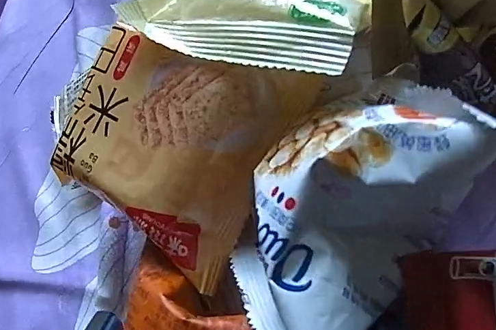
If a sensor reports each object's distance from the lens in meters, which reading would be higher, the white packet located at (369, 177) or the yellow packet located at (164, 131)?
the yellow packet
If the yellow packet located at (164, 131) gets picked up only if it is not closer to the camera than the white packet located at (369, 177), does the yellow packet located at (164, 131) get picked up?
yes
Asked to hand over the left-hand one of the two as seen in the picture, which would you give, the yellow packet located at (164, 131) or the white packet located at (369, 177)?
the yellow packet
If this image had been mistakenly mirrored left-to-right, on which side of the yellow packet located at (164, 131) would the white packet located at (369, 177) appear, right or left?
left
